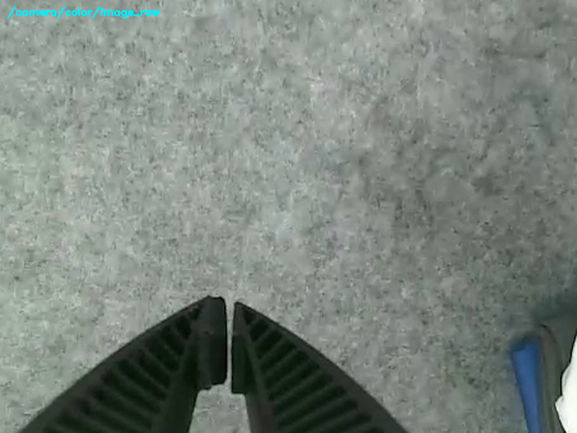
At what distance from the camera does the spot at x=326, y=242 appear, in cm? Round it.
Depth: 22 cm.
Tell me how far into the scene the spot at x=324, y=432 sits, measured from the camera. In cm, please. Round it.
Roughly 9 cm.
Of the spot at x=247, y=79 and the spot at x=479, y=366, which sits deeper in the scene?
The spot at x=479, y=366 is further away.
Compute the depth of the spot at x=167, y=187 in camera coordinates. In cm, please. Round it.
21 cm or so.
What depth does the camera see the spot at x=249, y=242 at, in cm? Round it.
Close to 22 cm.
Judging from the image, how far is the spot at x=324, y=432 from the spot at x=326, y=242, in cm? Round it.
Looks like 13 cm.
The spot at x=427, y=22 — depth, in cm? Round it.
That's 21 cm.
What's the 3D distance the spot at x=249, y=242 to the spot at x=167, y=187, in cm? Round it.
They're about 4 cm apart.
